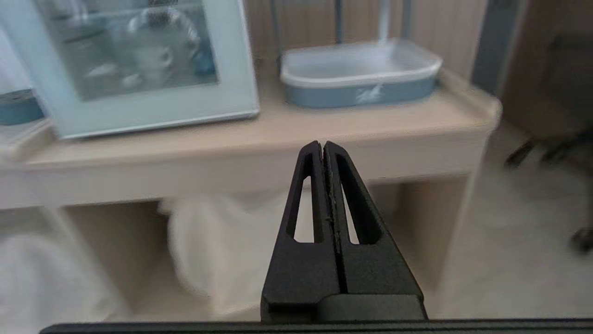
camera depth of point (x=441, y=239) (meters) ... 0.739
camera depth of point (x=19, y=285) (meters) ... 0.788
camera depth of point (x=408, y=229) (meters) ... 0.939
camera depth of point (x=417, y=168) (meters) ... 0.561
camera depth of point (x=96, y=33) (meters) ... 0.496
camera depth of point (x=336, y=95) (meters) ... 0.596
